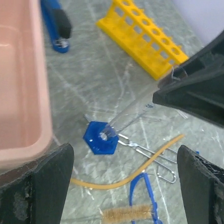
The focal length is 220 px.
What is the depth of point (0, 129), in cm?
35.2
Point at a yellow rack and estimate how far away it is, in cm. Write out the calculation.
Position in the image: (142, 43)
Opposite edges: (127, 53), (155, 24)
Span in pixels = √((155 - 127)² + (53 - 24)²) = 40 px
Real span ≈ 9.8 cm
Depth = focal length × real span / span in pixels = 220 × 9.8 / 40 = 53.9 cm
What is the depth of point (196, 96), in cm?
20.1
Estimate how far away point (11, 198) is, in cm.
7.4
